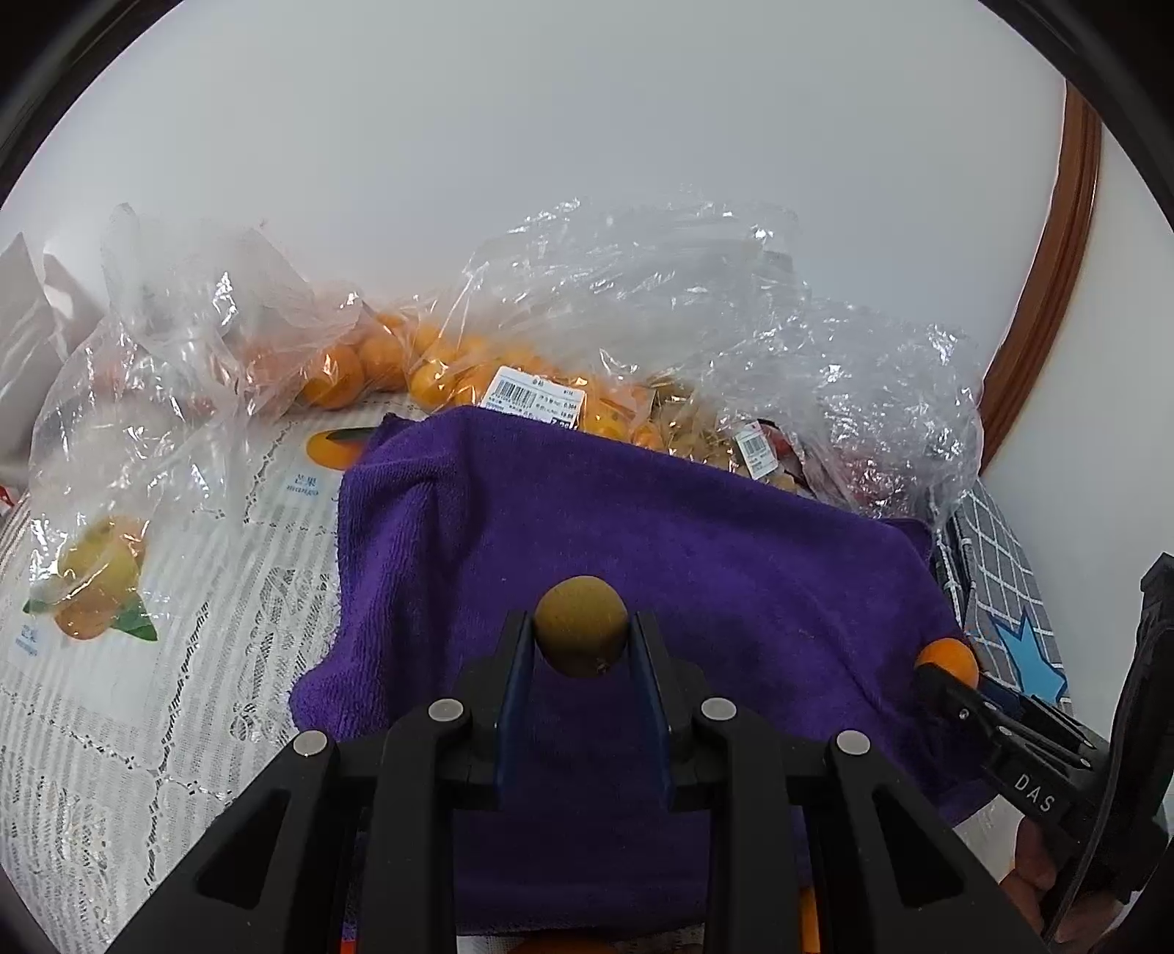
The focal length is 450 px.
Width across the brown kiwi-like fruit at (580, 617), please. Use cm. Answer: Best guess: 2.6 centimetres.
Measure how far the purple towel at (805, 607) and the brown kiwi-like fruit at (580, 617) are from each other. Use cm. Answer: About 17.6 centimetres, straight-line.
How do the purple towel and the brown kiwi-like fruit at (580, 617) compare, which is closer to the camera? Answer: Closer: the brown kiwi-like fruit
